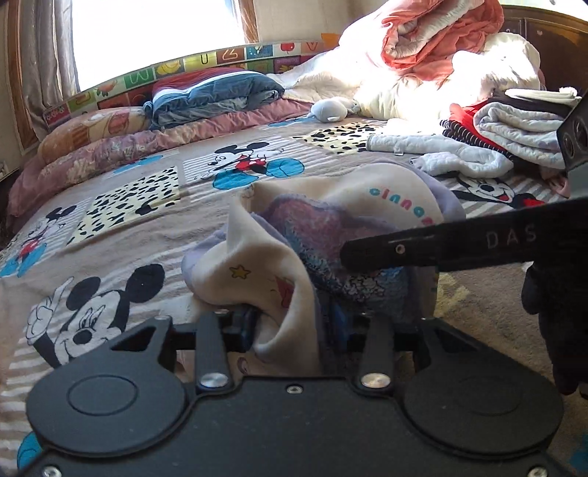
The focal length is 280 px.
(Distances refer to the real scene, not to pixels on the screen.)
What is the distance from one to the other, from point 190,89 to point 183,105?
0.120 meters

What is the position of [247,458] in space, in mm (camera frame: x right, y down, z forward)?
(-9, 41, 37)

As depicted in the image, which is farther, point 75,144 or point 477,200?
point 75,144

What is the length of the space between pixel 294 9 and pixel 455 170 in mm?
1568

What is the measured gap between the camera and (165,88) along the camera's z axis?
1.053m

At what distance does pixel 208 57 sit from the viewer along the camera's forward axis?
1.201 m

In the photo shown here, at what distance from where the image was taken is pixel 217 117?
98.1 cm

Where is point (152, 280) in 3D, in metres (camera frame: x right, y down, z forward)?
(-0.162, 0.050, 0.278)

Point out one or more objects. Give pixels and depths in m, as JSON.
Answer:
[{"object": "cartoon-print bed cover", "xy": [147, 227], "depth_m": 0.399}]

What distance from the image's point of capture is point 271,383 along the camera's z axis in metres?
0.060

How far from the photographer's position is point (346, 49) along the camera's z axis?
3.120ft

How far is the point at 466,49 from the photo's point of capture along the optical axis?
1.849ft

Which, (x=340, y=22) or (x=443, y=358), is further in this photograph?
(x=340, y=22)

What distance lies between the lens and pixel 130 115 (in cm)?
92.1

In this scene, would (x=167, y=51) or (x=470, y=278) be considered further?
(x=167, y=51)

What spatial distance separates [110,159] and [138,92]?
56.5cm

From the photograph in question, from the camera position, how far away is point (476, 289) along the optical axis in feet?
0.709

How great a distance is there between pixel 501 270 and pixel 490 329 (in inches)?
3.32
